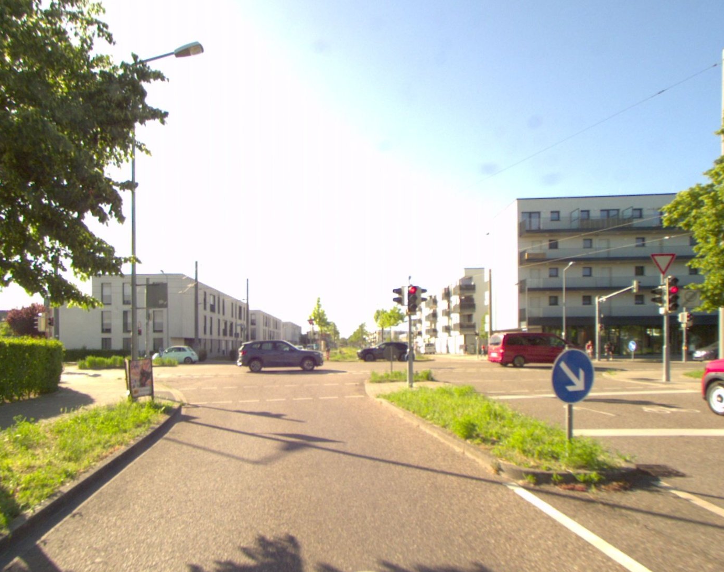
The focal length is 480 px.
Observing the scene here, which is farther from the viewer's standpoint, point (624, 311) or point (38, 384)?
point (624, 311)

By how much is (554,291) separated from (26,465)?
172 feet

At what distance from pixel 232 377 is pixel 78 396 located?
28.3 ft

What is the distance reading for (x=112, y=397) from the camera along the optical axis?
12919mm

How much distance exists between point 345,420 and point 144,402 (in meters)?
4.89

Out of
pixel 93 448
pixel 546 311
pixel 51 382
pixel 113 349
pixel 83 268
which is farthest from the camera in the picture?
pixel 546 311

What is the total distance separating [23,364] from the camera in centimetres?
1062

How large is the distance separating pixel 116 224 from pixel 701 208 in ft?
67.7

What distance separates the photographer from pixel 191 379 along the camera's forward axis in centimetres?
2015

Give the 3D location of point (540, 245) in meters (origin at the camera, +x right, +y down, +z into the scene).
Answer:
(17.66, -3.70, 53.10)

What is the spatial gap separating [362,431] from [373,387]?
7.16 metres

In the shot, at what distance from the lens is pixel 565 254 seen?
52.7 metres

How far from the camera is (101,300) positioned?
4650 cm

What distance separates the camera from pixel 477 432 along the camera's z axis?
6.69m

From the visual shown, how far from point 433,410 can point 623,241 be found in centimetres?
5031

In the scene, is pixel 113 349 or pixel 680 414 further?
pixel 113 349

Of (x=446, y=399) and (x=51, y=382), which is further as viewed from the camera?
(x=51, y=382)

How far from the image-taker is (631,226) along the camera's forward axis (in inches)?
2037

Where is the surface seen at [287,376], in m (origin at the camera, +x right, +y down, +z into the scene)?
(-3.61, 4.27, 21.79)

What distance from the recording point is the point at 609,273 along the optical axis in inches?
2088

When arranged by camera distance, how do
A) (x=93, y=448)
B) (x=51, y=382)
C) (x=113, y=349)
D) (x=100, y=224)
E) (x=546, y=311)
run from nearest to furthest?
1. (x=100, y=224)
2. (x=93, y=448)
3. (x=51, y=382)
4. (x=113, y=349)
5. (x=546, y=311)

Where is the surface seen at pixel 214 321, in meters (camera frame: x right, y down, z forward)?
(-19.26, 4.64, 59.23)

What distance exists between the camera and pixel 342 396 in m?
13.1
